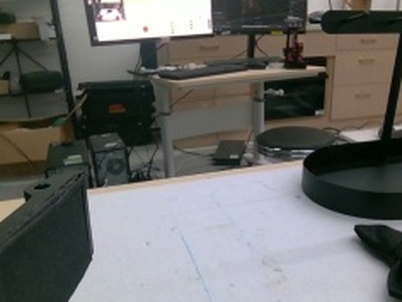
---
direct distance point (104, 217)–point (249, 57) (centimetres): 186.0
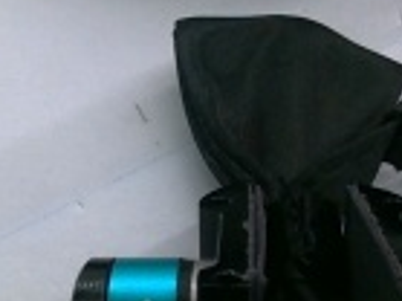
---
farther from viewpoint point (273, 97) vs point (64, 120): point (64, 120)
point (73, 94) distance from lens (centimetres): 13.8
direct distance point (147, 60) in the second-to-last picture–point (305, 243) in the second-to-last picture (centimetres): 163.3
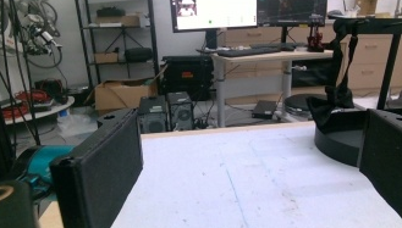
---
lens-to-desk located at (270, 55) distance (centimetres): 156.6
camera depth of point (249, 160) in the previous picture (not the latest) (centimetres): 9.9
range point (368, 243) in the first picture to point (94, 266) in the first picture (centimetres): 23.0
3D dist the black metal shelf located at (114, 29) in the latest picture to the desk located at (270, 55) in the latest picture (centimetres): 208.4
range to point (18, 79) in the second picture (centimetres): 14.1
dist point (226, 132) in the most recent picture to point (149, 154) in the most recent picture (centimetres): 14.7
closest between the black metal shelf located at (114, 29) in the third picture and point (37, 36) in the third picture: point (37, 36) in the third picture
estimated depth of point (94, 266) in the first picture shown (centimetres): 30.7
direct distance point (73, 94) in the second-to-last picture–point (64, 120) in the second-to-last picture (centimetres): 0.7
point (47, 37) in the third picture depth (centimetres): 246.2
